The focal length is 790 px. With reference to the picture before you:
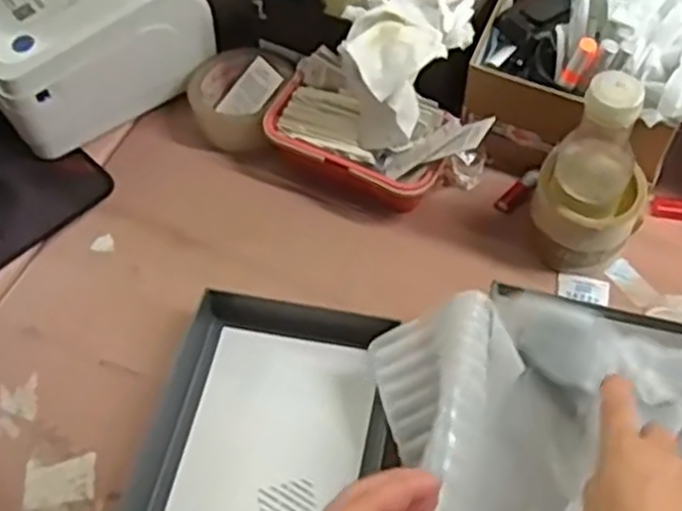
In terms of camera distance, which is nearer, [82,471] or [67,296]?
[82,471]

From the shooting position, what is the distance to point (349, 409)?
0.64 metres

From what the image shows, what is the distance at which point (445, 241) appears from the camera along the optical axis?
0.71 metres

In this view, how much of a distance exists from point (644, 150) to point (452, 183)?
17.6 centimetres

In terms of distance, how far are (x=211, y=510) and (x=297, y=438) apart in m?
0.08

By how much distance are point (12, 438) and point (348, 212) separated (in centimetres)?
32.1

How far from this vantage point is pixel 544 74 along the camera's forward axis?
2.216ft

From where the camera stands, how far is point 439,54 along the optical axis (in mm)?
643

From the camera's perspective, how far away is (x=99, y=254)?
711 millimetres

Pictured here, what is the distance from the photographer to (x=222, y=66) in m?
0.77

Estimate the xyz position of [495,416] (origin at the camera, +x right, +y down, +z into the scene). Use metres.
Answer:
(0.105, 0.108, 0.537)

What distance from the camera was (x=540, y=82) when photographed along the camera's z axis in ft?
2.22

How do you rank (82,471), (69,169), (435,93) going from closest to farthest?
(82,471) < (435,93) < (69,169)

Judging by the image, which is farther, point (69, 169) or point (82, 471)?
point (69, 169)

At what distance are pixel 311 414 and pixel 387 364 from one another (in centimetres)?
8.9

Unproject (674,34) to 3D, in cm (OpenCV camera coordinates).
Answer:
(27.5, -18.2, 61.9)

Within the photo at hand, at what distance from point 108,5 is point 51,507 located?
0.40 metres

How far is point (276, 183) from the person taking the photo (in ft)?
2.43

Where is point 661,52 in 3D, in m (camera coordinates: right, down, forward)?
(0.265, -0.168, 0.622)

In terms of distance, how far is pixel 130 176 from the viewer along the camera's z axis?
0.75 meters

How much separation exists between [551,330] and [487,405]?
0.07 m

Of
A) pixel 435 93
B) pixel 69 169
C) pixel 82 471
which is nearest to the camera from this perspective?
pixel 82 471

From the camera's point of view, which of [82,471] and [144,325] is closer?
[82,471]
